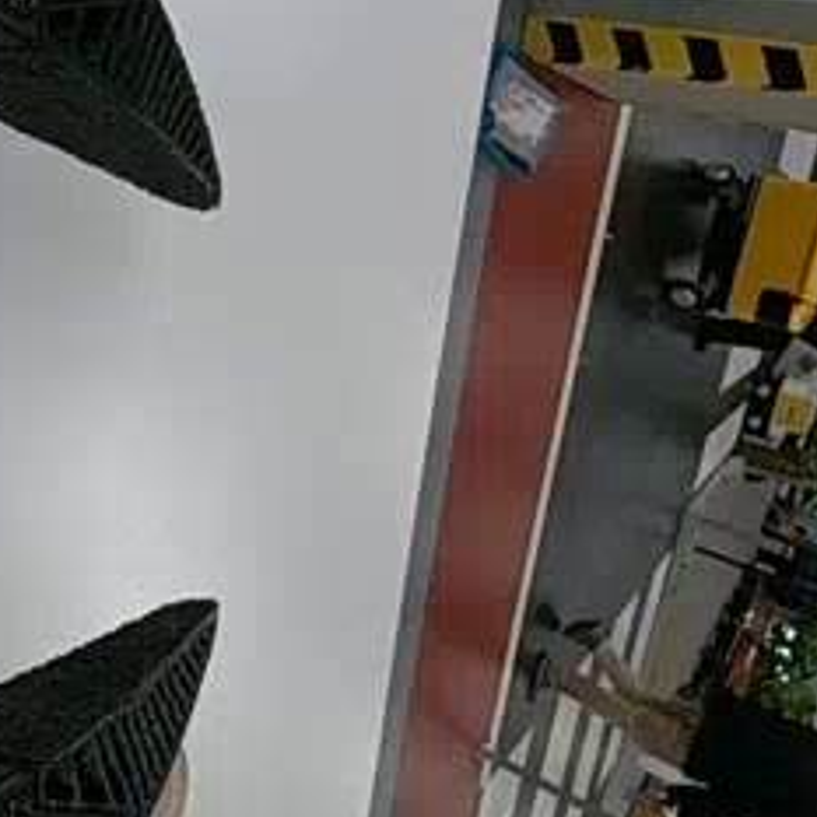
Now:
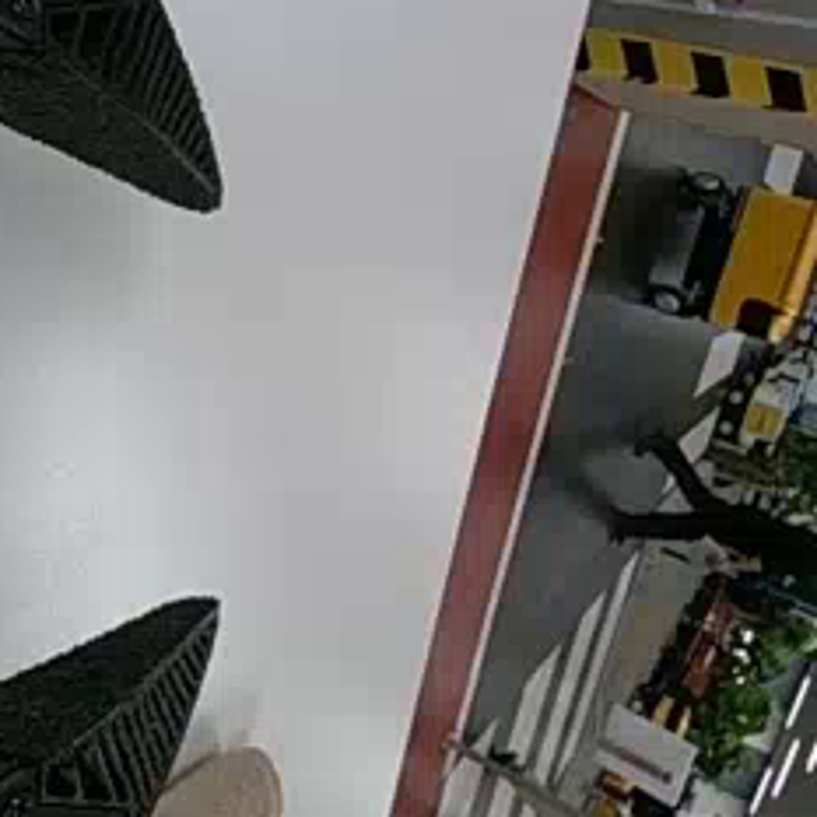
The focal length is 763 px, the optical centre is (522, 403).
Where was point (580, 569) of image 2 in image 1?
[610, 570]
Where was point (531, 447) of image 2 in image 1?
[550, 449]
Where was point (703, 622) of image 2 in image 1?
[742, 620]
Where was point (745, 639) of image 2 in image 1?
[787, 636]
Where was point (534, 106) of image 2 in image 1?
[445, 67]
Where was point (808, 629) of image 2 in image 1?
out of view
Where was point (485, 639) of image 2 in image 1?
[514, 647]
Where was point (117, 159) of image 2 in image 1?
on the gripper
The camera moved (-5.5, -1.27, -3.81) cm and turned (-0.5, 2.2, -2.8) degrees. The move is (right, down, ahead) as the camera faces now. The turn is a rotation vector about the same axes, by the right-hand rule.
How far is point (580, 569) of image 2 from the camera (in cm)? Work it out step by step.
Same point in image 1: (610, 570)
Lens distortion: small
Corrected for the turn = (610, 570) rotated by (0.5, -2.2, 2.8) degrees = (572, 566)
Shift in x = 572 − 580 = -8 px, too small to triangulate
Depth ≈ 470.3 cm
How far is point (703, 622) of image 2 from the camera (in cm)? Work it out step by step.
Same point in image 1: (742, 620)
Lens distortion: small
Corrected for the turn = (742, 620) rotated by (0.5, -2.2, 2.8) degrees = (700, 620)
Shift in x = 700 − 703 = -3 px, too small to triangulate
Depth ≈ 992.8 cm
